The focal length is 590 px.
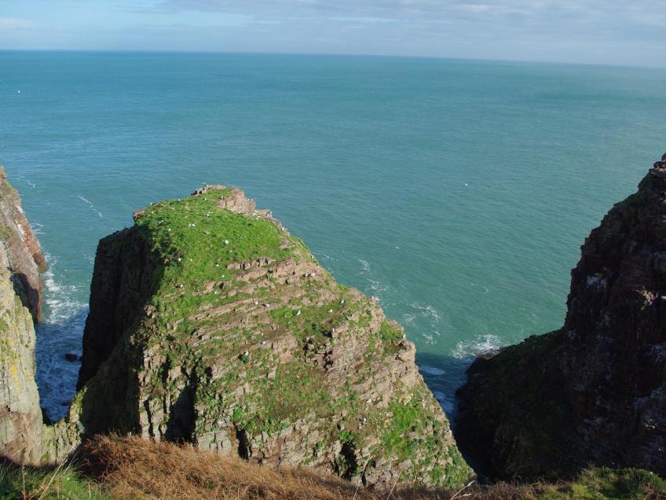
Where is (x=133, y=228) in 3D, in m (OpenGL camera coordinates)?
(-13.39, 1.44, -39.98)

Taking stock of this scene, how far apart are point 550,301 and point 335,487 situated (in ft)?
145

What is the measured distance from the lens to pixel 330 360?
30.1m

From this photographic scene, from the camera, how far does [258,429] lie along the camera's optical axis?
27.2 metres

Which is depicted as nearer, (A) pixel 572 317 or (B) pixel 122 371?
(B) pixel 122 371

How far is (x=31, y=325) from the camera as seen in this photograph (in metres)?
28.4

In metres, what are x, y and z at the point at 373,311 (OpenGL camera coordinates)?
(2.31, -3.52, -33.81)

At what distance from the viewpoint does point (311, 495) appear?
22.1m

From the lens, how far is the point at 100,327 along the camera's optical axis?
40.3 metres

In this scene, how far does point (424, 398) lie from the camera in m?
32.6

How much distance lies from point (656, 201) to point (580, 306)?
28.0ft

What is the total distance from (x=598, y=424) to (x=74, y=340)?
4287 cm

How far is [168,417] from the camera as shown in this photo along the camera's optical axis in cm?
2756

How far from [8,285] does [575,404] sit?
3350 cm

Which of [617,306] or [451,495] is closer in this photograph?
[451,495]

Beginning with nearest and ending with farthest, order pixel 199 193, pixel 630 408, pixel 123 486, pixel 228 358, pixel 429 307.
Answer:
1. pixel 123 486
2. pixel 228 358
3. pixel 630 408
4. pixel 199 193
5. pixel 429 307

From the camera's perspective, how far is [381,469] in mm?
28499

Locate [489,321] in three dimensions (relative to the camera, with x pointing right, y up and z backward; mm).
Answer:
(15440, -7087, -58336)

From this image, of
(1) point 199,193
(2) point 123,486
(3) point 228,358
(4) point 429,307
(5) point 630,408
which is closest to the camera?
(2) point 123,486

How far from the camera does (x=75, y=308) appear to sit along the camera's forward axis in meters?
58.6

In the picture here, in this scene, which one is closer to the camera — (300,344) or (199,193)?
(300,344)

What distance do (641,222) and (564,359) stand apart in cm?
1029

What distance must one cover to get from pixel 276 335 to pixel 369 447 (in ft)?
23.5
